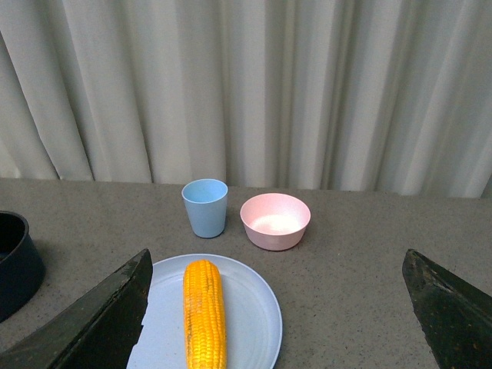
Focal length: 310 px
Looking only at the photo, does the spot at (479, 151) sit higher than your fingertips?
Yes
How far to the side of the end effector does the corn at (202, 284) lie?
6.2 cm to the left
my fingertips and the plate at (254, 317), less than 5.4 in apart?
No
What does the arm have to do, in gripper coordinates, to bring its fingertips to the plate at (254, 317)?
0.1 cm to the right / 26.7 cm down / 17.8 cm forward
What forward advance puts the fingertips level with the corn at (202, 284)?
Roughly 19.0 cm
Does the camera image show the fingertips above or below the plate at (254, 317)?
Above
